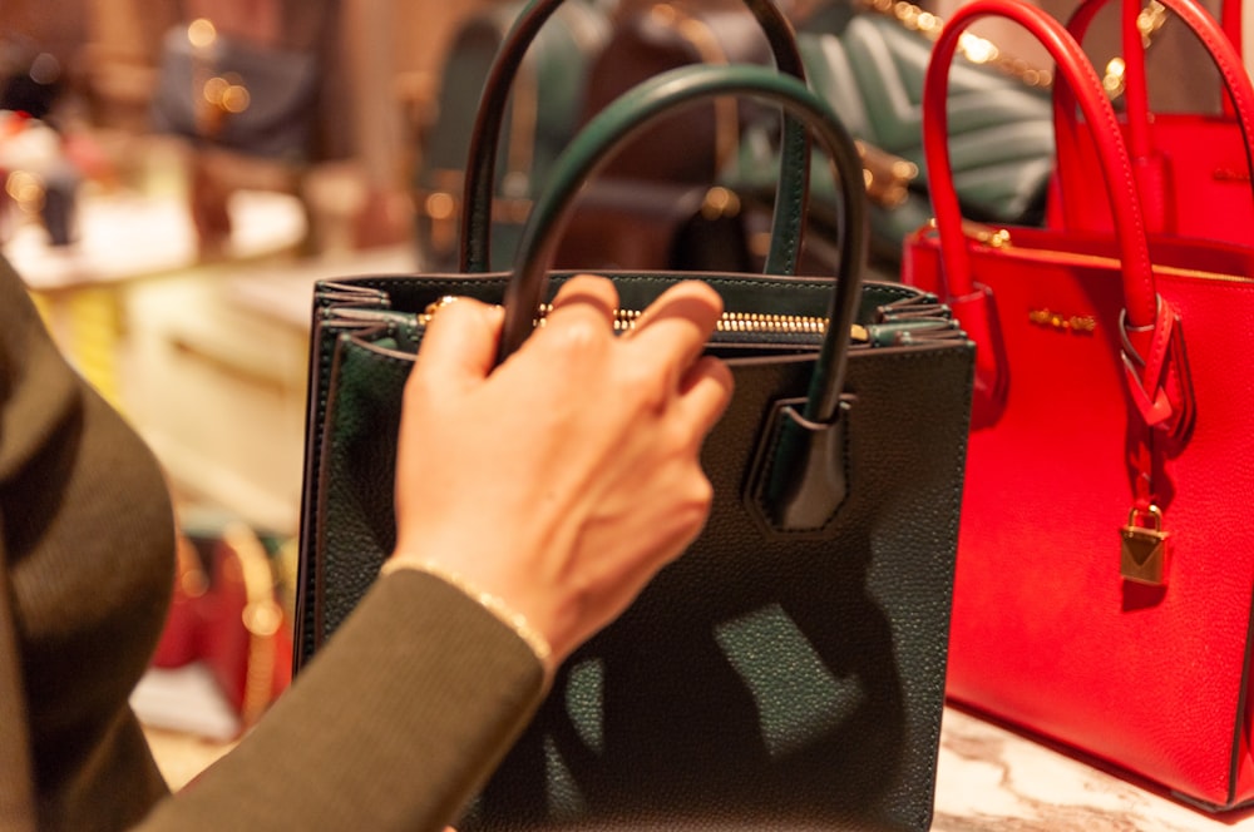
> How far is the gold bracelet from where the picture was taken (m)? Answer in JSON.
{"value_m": 0.582}
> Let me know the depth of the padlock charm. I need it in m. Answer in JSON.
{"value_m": 0.821}
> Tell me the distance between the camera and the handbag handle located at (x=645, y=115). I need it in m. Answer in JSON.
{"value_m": 0.605}
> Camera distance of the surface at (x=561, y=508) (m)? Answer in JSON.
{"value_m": 0.591}
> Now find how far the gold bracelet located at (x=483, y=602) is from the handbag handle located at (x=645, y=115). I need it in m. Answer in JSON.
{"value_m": 0.163}
